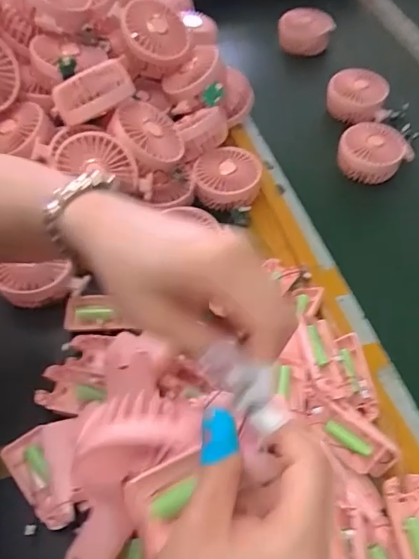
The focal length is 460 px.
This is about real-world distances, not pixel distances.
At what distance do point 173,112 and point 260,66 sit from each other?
0.348 m

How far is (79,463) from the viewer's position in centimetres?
29.3

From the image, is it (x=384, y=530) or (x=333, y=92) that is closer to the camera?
(x=384, y=530)

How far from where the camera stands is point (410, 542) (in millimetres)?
375

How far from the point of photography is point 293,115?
98.4cm

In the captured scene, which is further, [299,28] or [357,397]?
[299,28]

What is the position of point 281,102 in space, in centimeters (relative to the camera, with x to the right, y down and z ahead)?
(14.9, -35.0, 97.4)

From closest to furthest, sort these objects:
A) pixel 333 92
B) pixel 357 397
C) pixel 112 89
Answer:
pixel 357 397 < pixel 112 89 < pixel 333 92

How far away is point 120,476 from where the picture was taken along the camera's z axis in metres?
0.286

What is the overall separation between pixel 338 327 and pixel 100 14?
1.714 feet

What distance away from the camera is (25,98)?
0.626 metres

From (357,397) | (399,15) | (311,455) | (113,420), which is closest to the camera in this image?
(311,455)

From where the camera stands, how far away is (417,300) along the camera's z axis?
72.6 centimetres

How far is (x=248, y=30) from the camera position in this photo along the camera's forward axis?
2.957 feet

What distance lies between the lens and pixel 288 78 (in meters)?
0.931

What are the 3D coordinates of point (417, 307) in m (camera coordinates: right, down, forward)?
(0.337, 0.047, 0.724)

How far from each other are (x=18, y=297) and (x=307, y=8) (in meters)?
0.702

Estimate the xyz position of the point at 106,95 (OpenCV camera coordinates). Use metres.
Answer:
(-0.110, -0.195, 0.541)

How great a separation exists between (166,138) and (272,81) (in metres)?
0.451

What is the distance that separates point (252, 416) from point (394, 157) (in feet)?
1.759

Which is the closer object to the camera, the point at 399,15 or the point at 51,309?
the point at 51,309

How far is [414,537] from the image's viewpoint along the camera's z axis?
376mm

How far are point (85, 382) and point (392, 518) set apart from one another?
0.320m
